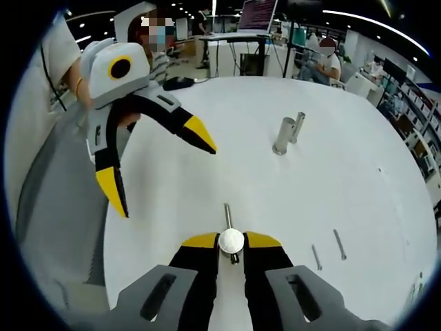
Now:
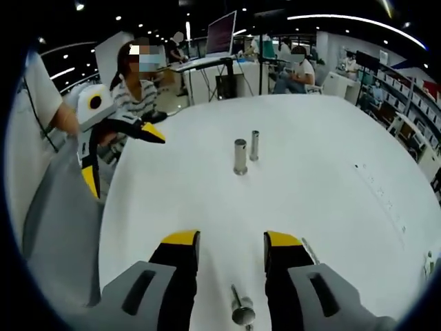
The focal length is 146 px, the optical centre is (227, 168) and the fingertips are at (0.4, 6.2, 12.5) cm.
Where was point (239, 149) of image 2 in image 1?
[287, 127]
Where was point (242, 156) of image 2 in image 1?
[287, 135]
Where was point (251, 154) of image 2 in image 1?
[291, 135]
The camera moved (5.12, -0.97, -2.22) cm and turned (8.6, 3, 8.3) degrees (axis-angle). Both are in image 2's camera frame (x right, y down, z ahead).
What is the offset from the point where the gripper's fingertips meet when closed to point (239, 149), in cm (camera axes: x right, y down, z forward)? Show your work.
Same point in image 1: (287, 127)
Lens distortion: too large to triangulate
Estimated depth ≈ 22.9 cm
Right of the camera = (x - centre x) × depth / focal length = (239 - 227) × 22.9 / 146 = 1.9 cm
Down from the camera = (y - centre y) × depth / focal length = (149 - 168) × 22.9 / 146 = -3.0 cm
Offset = (right, down, depth) - fingertips = (1.9, -3.0, 22.9) - (0.4, 6.2, 12.5) = (1.5, -9.2, 10.4) cm
Between the fingers? no
